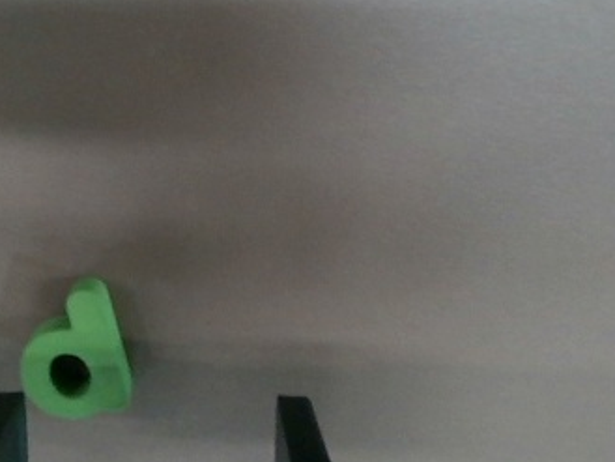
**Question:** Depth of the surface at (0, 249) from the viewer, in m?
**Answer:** 0.162

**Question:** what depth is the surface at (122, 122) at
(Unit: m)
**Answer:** 0.155

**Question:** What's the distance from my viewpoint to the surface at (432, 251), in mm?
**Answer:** 173

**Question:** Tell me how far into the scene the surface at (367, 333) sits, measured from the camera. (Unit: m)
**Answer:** 0.178

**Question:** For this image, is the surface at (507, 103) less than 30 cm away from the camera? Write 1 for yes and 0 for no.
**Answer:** 1

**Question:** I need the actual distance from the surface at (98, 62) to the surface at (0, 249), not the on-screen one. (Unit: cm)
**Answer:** 5.0

